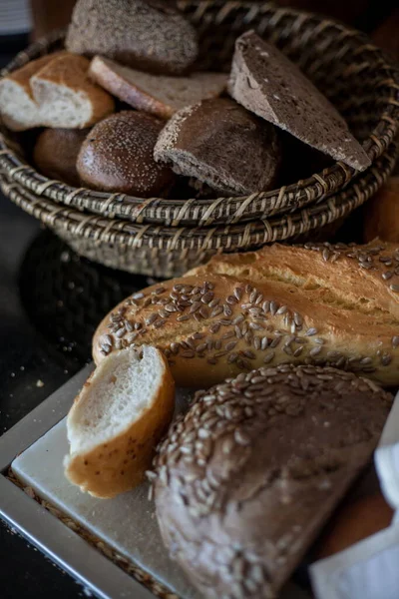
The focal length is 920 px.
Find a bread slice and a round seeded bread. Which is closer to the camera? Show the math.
Bread slice: pixel (119, 421), depth ~ 57.8 cm
Round seeded bread: pixel (221, 147), depth ~ 67.8 cm
Compare the depths: 57.8 < 67.8
Closer to the camera: bread slice
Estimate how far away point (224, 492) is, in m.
0.521
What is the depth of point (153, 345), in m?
0.630
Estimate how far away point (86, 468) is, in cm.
56.8
